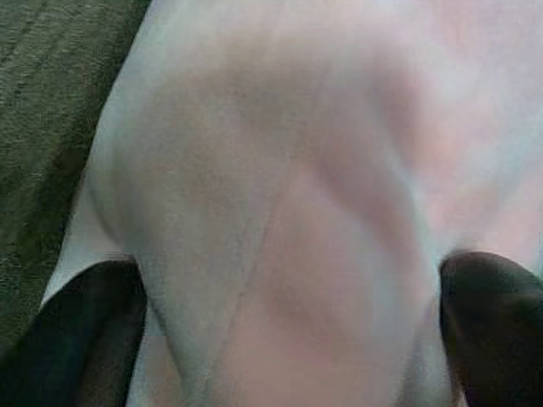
- The point at (494,244) is less than 160 millimeters from camera, true? Reply YES or NO.
- YES
- depth of the point at (506,79)
- 103 millimeters
- Roughly how far is the point at (79,236) from the point at (388,290) in the actual scene?
- 58 millimeters
- Quick one: depth of the point at (79,236)?
- 100 millimeters
- The point at (412,26) — depth?
- 92 millimeters
- From where this photo was taken, how far away is the point at (388,290)?
- 85 millimeters
- How far into the scene is the point at (215,33), counting from the camera?
- 90 millimeters
- please estimate depth for the point at (174,158)
- 87 millimeters
